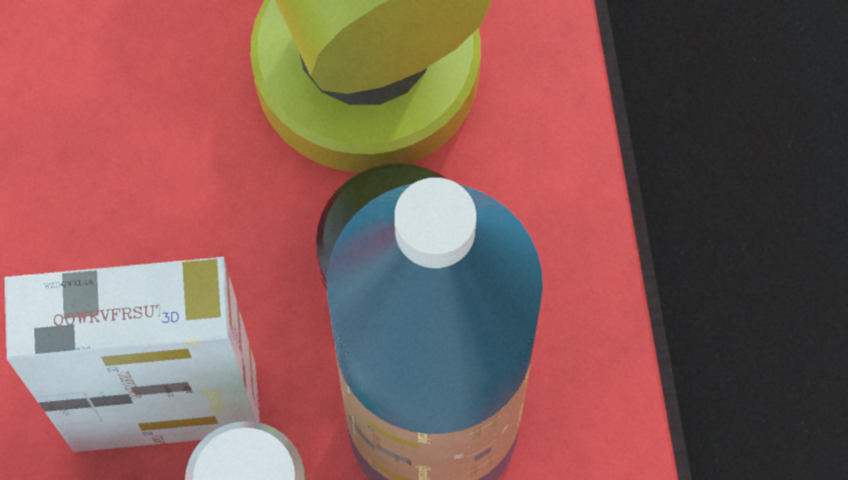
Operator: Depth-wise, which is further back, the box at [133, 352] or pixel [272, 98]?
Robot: Pixel [272, 98]
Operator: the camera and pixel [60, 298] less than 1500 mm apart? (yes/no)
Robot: Yes
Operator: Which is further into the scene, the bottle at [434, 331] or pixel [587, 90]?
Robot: Pixel [587, 90]
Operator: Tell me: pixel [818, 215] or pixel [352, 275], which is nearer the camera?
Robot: Pixel [352, 275]
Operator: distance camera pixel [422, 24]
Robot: 945 mm
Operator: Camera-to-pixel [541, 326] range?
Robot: 1048 mm
